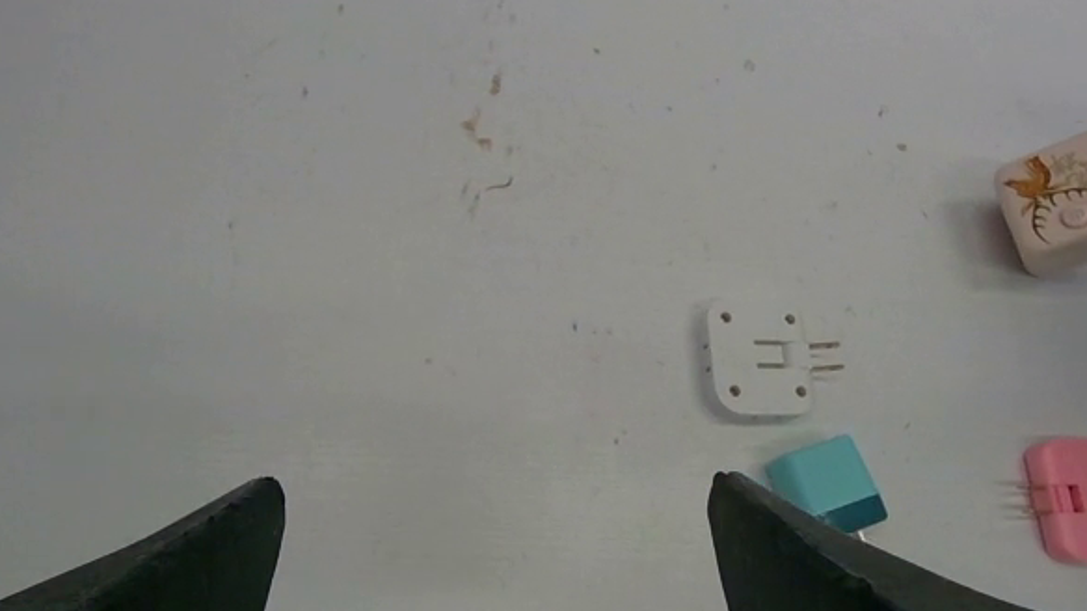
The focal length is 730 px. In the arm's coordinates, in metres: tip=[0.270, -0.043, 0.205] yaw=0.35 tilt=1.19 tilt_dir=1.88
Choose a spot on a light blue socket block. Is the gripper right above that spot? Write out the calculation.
Light blue socket block: pixel (821, 477)
Where the gripper would land: (463, 565)
Offset right in the image ≈ 0.167 m
Offset up in the image ≈ 0.040 m
Image right, in the arm's axes = (cos(yaw), sin(yaw)) = (cos(0.35), sin(0.35)) = (0.939, 0.343)
Image up, in the arm's axes = (-sin(yaw), cos(yaw)) = (-0.343, 0.939)
Move = offset right × image right + offset up × image up = 0.167 × (0.939, 0.343) + 0.040 × (-0.343, 0.939) = (0.143, 0.095) m
Target = tip + move = (0.270, -0.043) + (0.143, 0.095) = (0.413, 0.052) m
Distance to move = √(0.143² + 0.095²) = 0.172 m
Lined up (within 0.02 m)? 0.172 ≥ 0.02, so no
